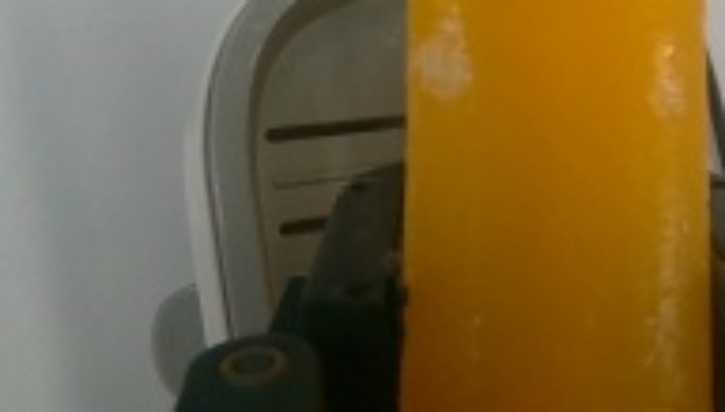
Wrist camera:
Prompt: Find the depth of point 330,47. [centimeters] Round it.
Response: 14

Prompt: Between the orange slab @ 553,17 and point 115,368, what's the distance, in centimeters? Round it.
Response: 14

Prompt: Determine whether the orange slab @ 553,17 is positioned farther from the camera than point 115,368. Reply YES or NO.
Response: NO

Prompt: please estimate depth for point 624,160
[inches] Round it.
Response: 3

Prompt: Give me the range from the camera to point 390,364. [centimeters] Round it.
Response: 8

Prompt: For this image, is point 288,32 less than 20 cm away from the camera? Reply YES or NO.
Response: YES

